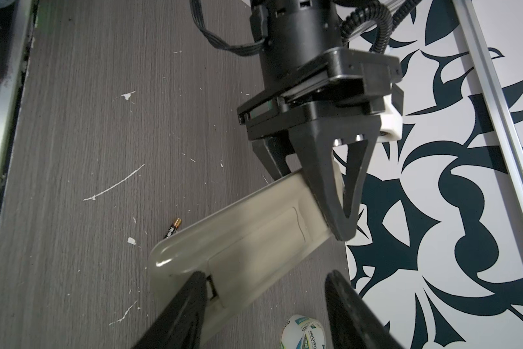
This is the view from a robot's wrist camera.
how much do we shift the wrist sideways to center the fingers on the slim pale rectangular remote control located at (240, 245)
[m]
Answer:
That's 0.012 meters to the left.
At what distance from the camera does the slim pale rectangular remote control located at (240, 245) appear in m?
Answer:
Roughly 0.108 meters from the viewpoint.
